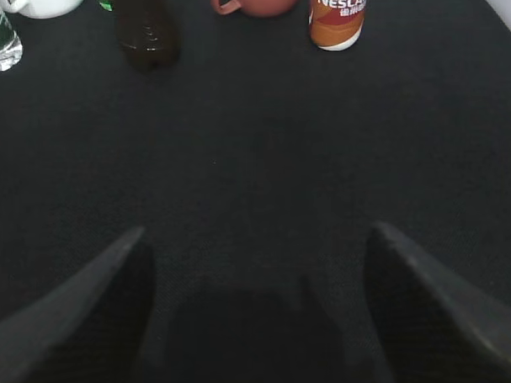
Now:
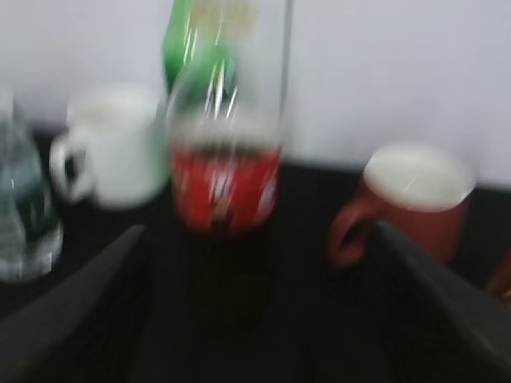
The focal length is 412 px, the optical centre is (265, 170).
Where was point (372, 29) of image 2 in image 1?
out of view
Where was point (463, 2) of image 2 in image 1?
out of view
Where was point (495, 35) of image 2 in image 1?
out of view
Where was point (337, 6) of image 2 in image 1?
out of view
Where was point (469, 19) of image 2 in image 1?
out of view
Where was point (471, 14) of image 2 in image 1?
out of view
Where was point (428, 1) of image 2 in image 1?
out of view
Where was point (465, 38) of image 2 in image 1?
out of view
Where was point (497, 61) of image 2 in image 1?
out of view
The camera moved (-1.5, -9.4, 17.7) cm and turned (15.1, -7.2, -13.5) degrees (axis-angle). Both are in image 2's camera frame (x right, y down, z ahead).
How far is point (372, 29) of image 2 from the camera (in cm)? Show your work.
Same point in image 1: out of view, so can't triangulate
Depth by eye ≈ 43.0 cm
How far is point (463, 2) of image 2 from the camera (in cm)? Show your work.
Same point in image 1: out of view, so can't triangulate
Depth by eye ≈ 39.4 cm
